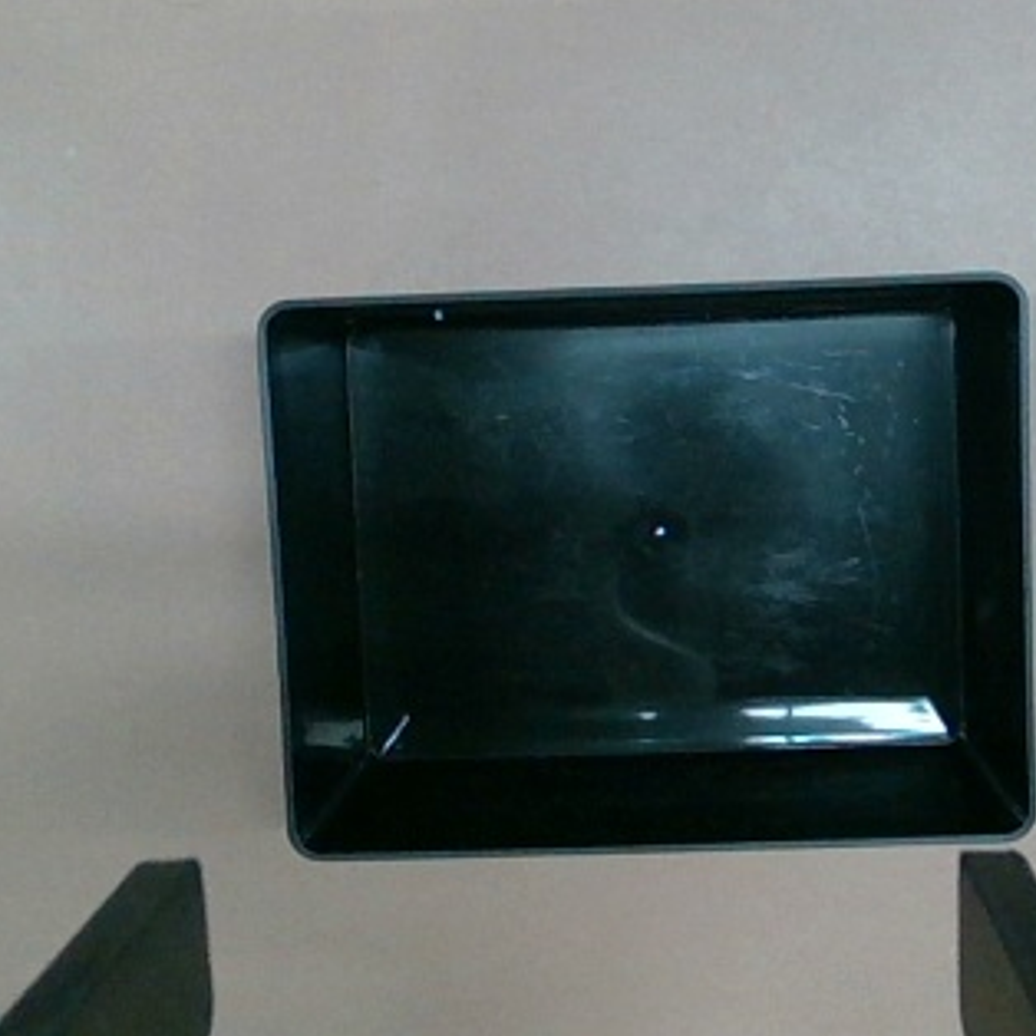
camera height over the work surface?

0.626 m

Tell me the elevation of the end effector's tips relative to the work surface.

0.466 m

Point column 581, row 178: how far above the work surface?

0.000 m

